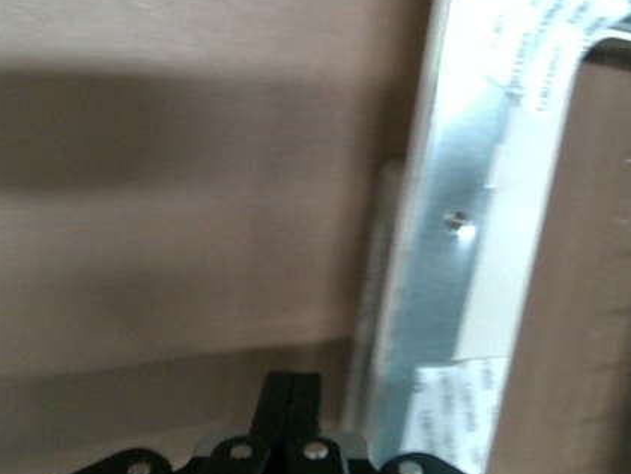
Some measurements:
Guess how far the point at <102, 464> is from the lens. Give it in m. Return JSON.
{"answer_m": 0.105}
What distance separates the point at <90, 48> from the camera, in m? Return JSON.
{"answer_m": 0.136}
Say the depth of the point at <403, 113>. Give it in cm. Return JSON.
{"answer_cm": 17.0}
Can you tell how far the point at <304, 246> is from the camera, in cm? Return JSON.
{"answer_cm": 17.1}
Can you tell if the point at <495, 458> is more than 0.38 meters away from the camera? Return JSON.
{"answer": false}
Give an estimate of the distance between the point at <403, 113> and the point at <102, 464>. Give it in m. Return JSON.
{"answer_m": 0.119}
